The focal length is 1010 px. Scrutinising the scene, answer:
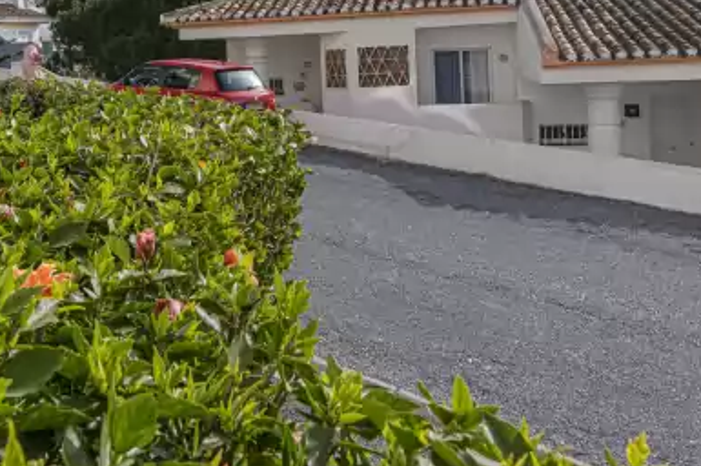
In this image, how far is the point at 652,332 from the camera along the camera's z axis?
9.39 metres

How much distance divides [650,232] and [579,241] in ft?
4.05

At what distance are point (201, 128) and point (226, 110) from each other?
111cm

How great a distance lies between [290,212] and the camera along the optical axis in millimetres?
6883

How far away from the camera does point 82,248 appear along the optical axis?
111 inches

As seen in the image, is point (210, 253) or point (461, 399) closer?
point (461, 399)

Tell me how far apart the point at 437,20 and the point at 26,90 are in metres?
13.6

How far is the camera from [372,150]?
1877 centimetres

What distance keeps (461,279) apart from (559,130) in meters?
11.7

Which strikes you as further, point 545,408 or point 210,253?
point 545,408

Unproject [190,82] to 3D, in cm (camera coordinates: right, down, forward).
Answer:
(-312, -293, 1934)

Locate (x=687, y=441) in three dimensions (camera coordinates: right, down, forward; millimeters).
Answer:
(2202, 1360, 7085)

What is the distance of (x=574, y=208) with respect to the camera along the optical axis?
1470 cm

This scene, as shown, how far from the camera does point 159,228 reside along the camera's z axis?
292 cm

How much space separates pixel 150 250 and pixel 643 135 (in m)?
20.0

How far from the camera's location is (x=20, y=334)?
182cm

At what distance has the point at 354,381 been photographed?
69.0 inches

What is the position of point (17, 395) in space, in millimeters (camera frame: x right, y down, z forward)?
(-498, 243, 1490)

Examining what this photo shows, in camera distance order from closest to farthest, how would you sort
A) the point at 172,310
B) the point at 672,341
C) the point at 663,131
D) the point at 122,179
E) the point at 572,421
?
the point at 172,310, the point at 122,179, the point at 572,421, the point at 672,341, the point at 663,131

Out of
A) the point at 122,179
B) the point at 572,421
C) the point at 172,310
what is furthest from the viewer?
the point at 572,421

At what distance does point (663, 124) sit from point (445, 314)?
44.1 feet

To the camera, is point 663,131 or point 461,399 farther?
point 663,131

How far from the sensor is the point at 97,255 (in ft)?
7.54
